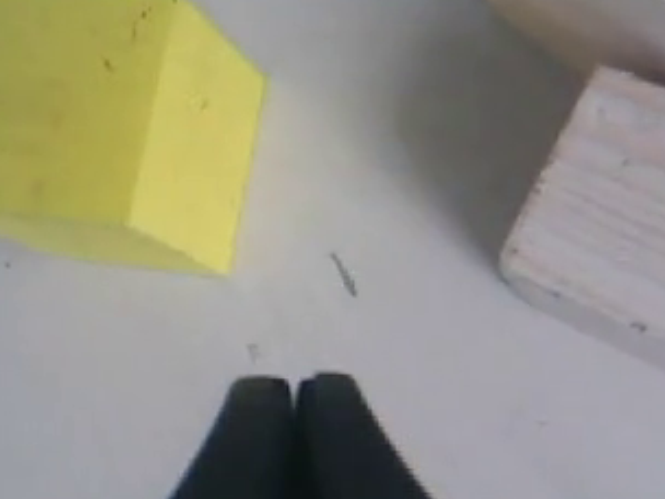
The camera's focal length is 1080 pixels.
- which is deeper the spot at column 307, row 403 or the spot at column 187, row 351
Reply in plain English.
- The spot at column 187, row 351, I'd say.
- Give me the range from the camera to the spot at column 110, row 198. [centimetres] Reply in plain English.
- About 25.4 cm from the camera.
- Need the farther of the spot at column 659, row 145 and the spot at column 158, row 486 from the camera. Reply in plain English.
- I think the spot at column 158, row 486.
- I need to know which of the spot at column 585, row 204 and the spot at column 254, row 167 is farther from the camera. Reply in plain English.
- The spot at column 254, row 167 is more distant.
